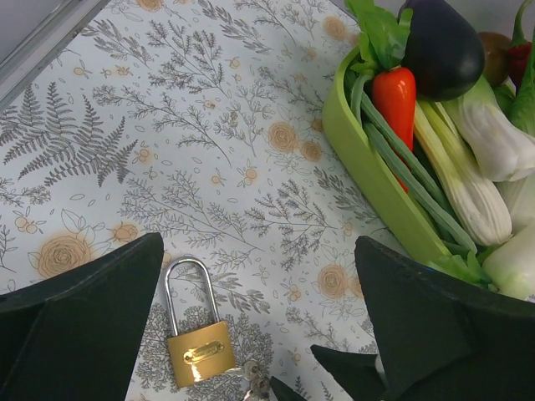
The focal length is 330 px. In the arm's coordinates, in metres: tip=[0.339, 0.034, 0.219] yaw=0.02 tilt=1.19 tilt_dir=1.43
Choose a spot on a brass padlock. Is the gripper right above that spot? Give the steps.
Brass padlock: at (201, 352)
Where the gripper would land: (183, 272)
Offset right in the image ≈ 0.020 m
Offset up in the image ≈ -0.074 m
Image right, in the arm's axes = (cos(yaw), sin(yaw)) = (cos(0.02), sin(0.02)) = (1.000, 0.020)
Image up, in the arm's axes = (-sin(yaw), cos(yaw)) = (-0.020, 1.000)
Move = offset right × image right + offset up × image up = 0.020 × (1.000, 0.020) + (-0.074) × (-0.020, 1.000) = (0.021, -0.074) m
Goal = tip + move = (0.339, 0.034) + (0.021, -0.074) = (0.360, -0.040) m
Distance to move = √(0.021² + (-0.074)²) = 0.077 m
Lined up (within 0.02 m)? 0.077 ≥ 0.02, so no
